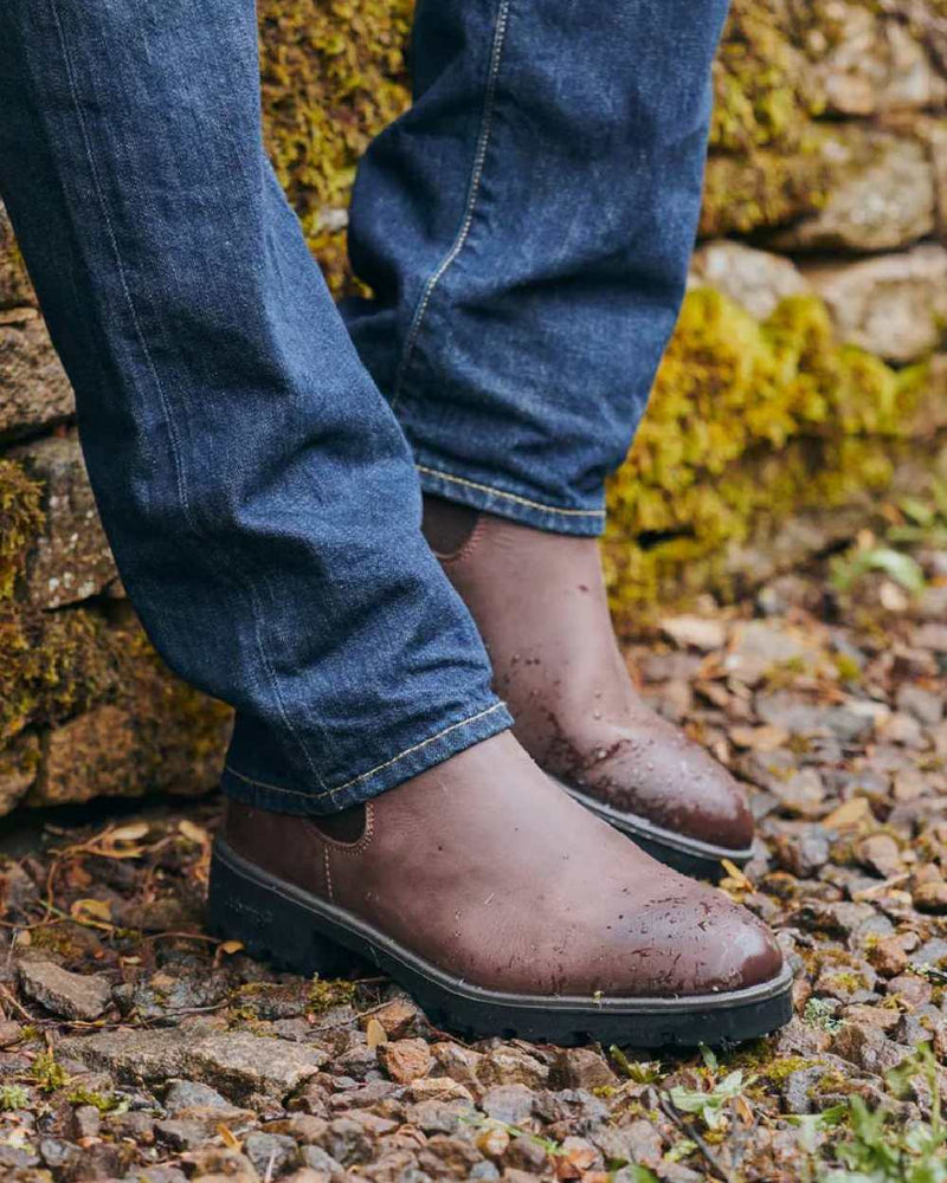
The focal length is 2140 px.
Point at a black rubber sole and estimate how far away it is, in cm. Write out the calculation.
Pixel: (455, 1000)
Endpoints: (208, 910), (781, 1023)
Apparent span = sqrt((781 - 208)^2 + (1023 - 910)^2) = 584 px
True span: about 28.8 cm
Distance = focal length * true span / apparent span = 2140 * 28.8 / 584 = 105.5 cm
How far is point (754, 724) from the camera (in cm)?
149.3
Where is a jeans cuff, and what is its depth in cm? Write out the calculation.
Pixel: (374, 775)
Endpoints: (230, 796), (511, 725)
Apparent span = sqrt((511 - 230)^2 + (796 - 725)^2) = 290 px
True span: about 14.5 cm
Distance = focal length * true span / apparent span = 2140 * 14.5 / 290 = 107.0 cm
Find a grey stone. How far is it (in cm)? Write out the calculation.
Pixel: (203, 1060)
Endpoints: (65, 1048), (319, 1067)
Apparent span = sqrt((319 - 65)^2 + (1067 - 1048)^2) = 255 px
True span: about 12.0 cm
Distance = focal length * true span / apparent span = 2140 * 12.0 / 255 = 100.7 cm
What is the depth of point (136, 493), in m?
1.008
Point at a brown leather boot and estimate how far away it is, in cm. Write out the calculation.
Pixel: (498, 912)
Endpoints: (219, 841), (787, 978)
Apparent span = sqrt((787 - 219)^2 + (978 - 841)^2) = 584 px
True span: about 28.9 cm
Distance = focal length * true span / apparent span = 2140 * 28.9 / 584 = 105.9 cm
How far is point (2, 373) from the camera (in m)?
1.192
